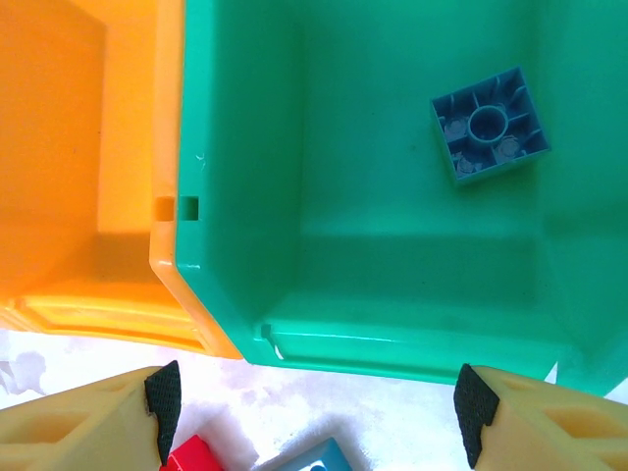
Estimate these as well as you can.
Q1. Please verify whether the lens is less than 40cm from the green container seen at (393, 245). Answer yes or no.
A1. Yes

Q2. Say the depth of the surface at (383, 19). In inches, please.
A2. I'd say 6.6in.

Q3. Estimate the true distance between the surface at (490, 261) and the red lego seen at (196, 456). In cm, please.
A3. About 16.0cm, straight-line.

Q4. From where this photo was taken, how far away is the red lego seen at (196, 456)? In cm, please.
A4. That's 18.1cm.

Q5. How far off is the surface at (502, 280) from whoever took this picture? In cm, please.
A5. Looks like 15.3cm.

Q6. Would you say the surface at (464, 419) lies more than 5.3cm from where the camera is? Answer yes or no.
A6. Yes

